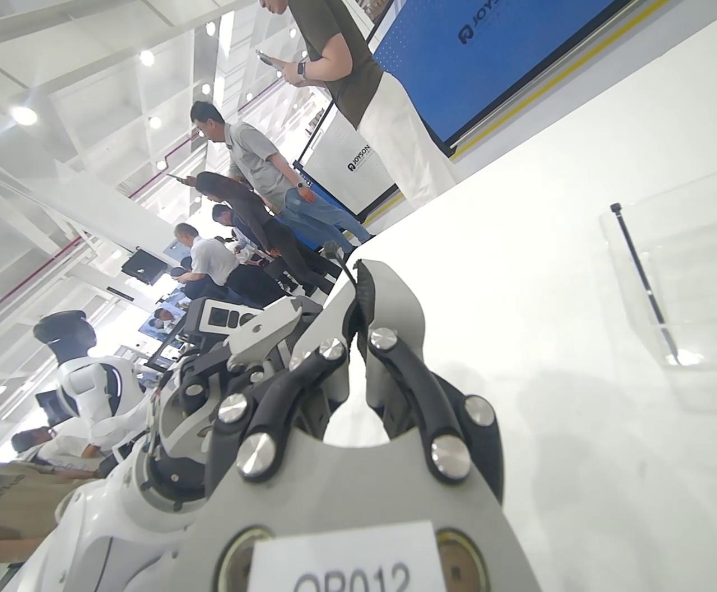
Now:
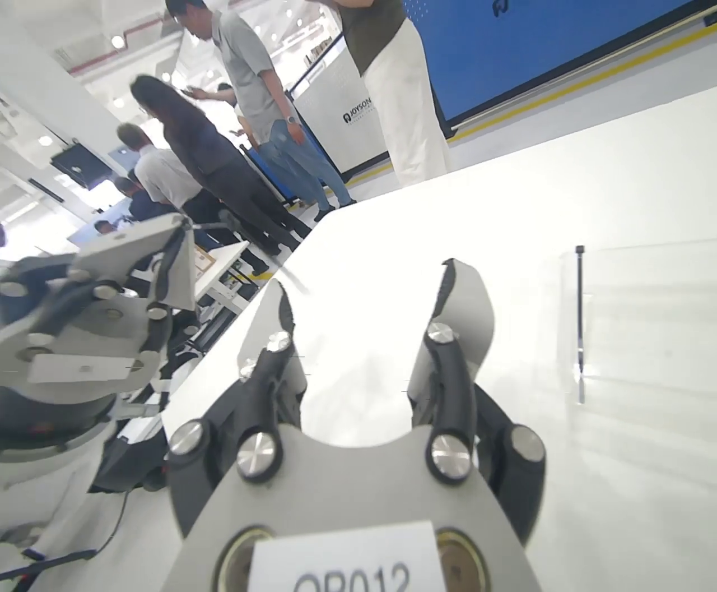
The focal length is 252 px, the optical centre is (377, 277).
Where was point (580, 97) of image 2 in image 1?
[570, 80]
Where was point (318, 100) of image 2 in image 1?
[323, 160]
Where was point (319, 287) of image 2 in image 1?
hidden
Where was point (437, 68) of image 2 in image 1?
[421, 102]
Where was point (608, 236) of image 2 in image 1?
[645, 190]
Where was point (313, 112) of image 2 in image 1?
[321, 171]
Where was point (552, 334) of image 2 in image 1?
[618, 301]
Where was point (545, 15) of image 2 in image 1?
[510, 25]
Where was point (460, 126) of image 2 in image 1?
[458, 143]
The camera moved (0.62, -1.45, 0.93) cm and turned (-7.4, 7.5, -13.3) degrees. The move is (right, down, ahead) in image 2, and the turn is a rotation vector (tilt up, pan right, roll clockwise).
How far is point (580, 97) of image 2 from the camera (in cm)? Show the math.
Same point in image 1: (570, 80)
Lens distortion: small
Corrected for the turn = (570, 80) rotated by (7.4, -7.5, 13.3) degrees = (580, 95)
Parallax in y = 95 − 97 = -2 px, too small to triangulate
Estimated depth ≈ 143.9 cm
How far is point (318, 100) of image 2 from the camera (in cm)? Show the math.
Same point in image 1: (323, 160)
Lens distortion: small
Corrected for the turn = (323, 160) rotated by (7.4, -7.5, 13.3) degrees = (318, 99)
Parallax in y = 99 − 100 = -1 px, too small to triangulate
Estimated depth ≈ 237.0 cm
